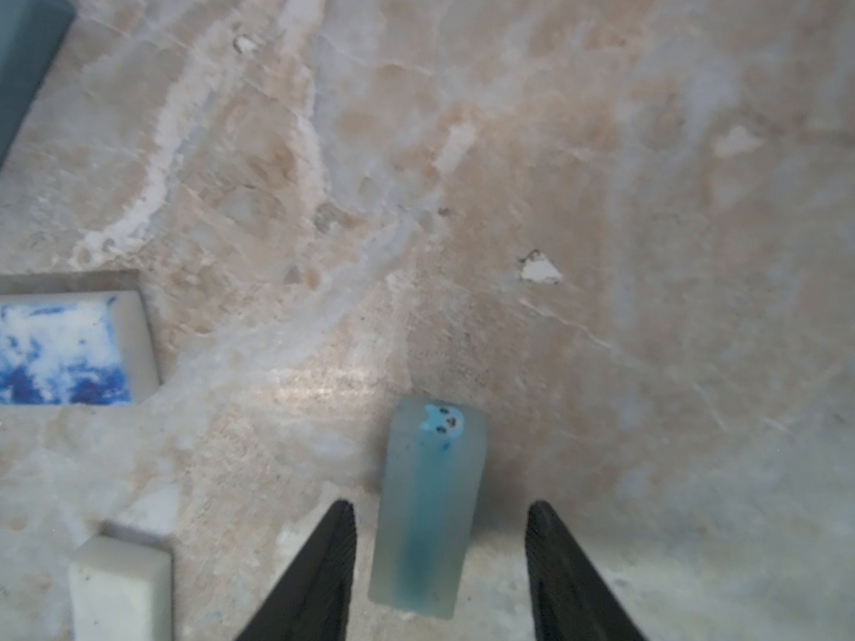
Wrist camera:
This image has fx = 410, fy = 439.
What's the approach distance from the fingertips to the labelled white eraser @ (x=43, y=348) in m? 0.016 m
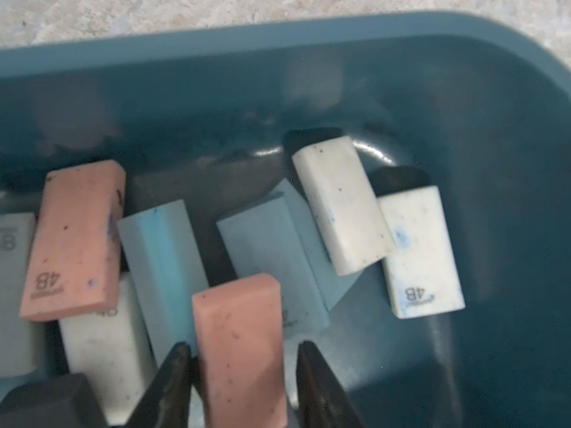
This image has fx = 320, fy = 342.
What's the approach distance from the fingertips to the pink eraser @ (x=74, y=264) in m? 0.009 m
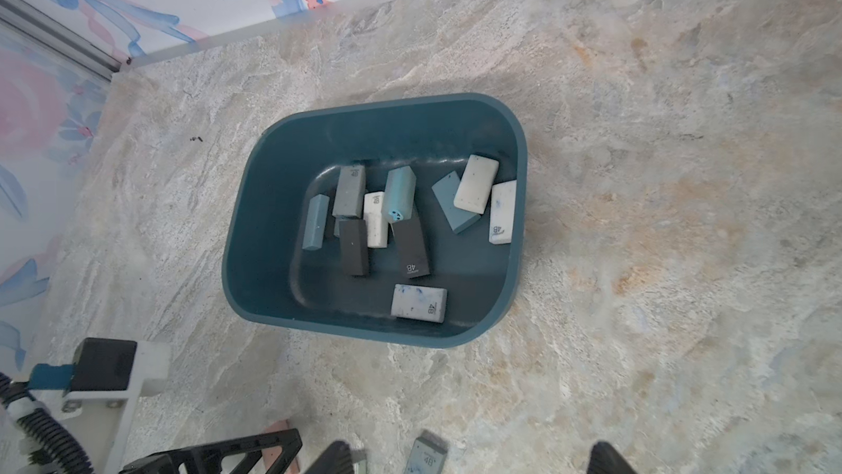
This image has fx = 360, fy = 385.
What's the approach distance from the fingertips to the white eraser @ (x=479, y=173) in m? 0.222 m
